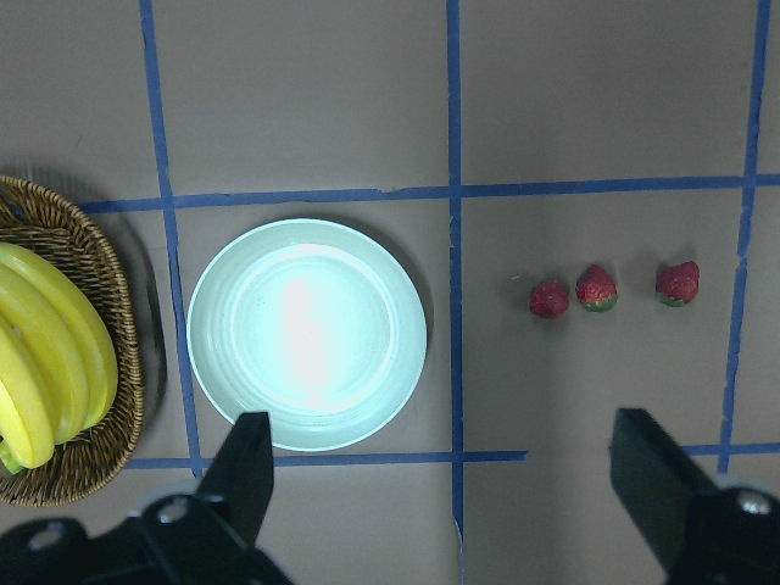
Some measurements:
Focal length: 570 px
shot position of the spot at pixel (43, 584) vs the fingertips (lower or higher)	lower
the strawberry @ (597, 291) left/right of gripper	right
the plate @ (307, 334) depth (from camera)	48.5 cm
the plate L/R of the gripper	left
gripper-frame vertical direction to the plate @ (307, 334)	down
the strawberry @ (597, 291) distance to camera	45.3 cm
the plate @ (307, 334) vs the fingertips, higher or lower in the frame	higher
